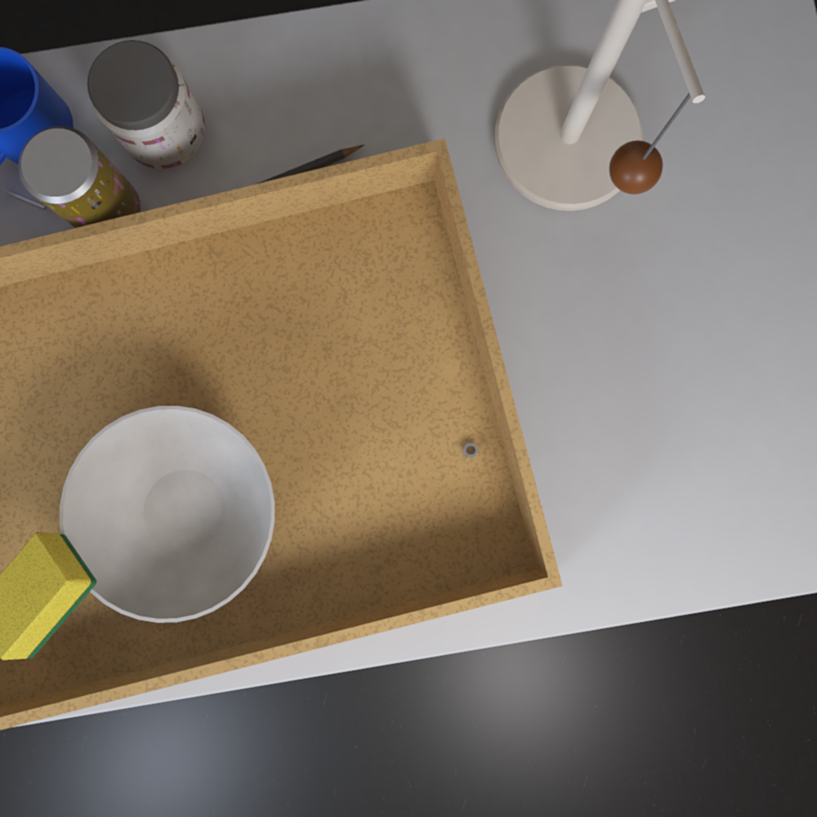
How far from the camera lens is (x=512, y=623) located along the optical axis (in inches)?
31.55

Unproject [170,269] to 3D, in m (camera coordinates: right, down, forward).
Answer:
(-0.226, -0.132, 0.827)

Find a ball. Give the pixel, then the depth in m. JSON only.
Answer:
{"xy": [636, 167], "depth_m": 0.643}

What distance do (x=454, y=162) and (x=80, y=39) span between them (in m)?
0.52

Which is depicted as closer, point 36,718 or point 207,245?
point 36,718

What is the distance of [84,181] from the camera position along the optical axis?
71.2cm

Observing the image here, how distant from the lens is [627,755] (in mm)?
1375

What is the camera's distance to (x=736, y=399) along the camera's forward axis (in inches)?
32.25

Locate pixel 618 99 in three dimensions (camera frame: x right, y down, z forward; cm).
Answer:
(20.1, -29.5, 83.0)

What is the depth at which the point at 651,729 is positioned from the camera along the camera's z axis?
4.523ft

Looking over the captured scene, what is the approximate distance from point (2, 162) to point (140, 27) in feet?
1.02

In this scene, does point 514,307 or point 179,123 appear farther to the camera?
point 514,307

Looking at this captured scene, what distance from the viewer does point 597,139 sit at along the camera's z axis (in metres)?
0.83

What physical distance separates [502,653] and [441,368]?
72.3 cm

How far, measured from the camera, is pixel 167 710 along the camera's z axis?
1381 millimetres

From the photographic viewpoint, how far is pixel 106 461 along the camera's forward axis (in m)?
0.78

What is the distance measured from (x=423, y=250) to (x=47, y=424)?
389 millimetres

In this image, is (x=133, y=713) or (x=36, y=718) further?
(x=133, y=713)
